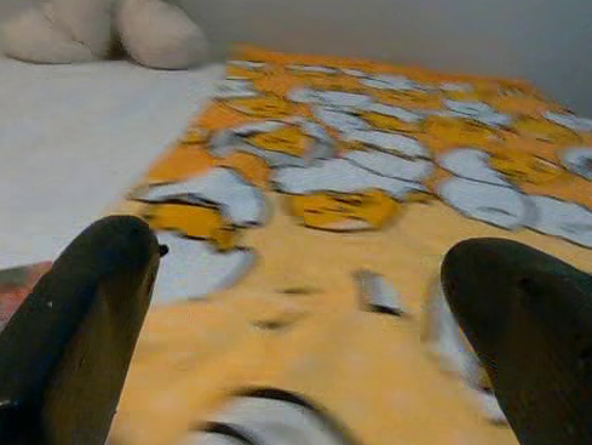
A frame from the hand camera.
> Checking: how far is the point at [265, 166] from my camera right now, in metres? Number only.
0.620
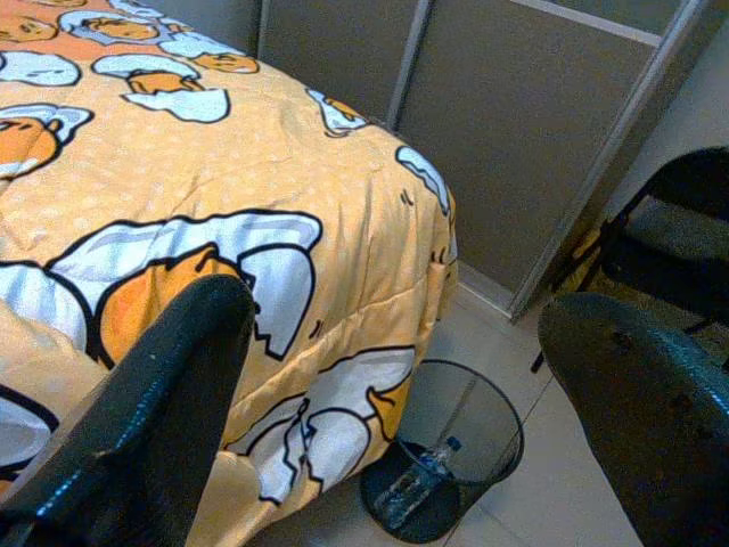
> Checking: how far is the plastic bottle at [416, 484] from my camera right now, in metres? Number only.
0.832
